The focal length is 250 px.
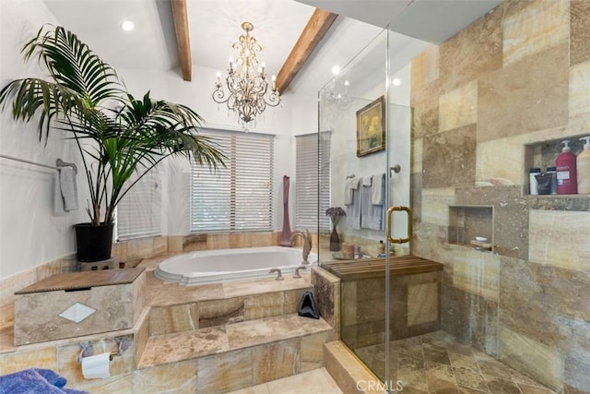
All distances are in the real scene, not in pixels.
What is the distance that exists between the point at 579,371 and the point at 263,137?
347 cm

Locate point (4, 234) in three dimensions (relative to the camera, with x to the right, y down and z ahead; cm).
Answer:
(-168, 22, 142)

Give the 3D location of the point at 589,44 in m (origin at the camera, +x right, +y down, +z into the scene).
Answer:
(1.57, -0.81, 1.31)

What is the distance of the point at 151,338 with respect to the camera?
1673 millimetres

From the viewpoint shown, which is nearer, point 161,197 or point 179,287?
point 179,287

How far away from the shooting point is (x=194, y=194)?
3.22 meters

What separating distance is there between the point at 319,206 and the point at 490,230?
1.62 meters

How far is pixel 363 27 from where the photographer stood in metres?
2.24

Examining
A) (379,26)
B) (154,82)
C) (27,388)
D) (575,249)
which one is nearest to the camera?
(27,388)

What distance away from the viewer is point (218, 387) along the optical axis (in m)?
1.54

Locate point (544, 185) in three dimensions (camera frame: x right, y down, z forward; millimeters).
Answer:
(1551, -75, 1528)

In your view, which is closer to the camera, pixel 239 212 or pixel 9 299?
pixel 9 299

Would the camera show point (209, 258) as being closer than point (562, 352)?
No

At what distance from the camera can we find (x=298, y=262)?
305cm

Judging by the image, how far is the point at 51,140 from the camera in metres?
1.82

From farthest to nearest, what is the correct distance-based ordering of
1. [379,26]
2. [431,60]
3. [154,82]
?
[154,82]
[431,60]
[379,26]

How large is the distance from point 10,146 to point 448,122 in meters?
3.09

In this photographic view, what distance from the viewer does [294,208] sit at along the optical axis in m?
3.55

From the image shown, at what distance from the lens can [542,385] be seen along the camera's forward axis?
1504 millimetres

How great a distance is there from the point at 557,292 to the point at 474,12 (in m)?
1.97

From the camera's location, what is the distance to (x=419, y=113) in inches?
91.7

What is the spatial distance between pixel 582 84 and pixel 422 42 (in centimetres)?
119

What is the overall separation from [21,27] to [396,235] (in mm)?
3142
